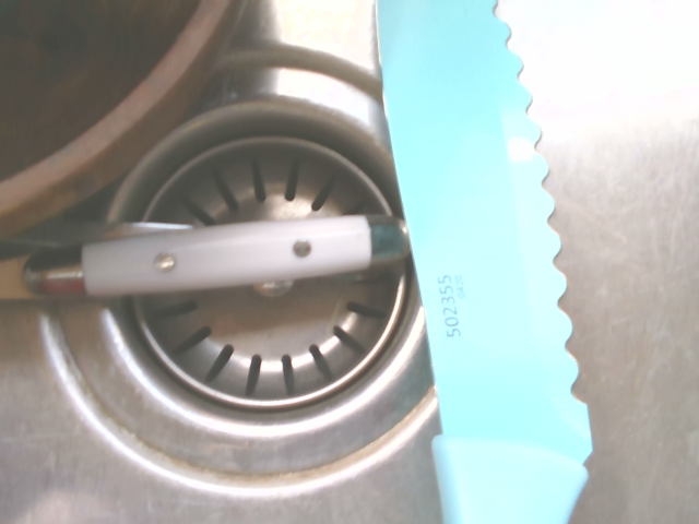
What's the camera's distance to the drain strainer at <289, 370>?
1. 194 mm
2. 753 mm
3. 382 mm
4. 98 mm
1
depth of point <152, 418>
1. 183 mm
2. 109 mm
1
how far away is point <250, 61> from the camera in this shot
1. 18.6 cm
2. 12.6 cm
1
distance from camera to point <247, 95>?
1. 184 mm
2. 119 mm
1
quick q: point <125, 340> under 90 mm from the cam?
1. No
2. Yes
1
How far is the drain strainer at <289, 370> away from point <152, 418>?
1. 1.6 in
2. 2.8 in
1
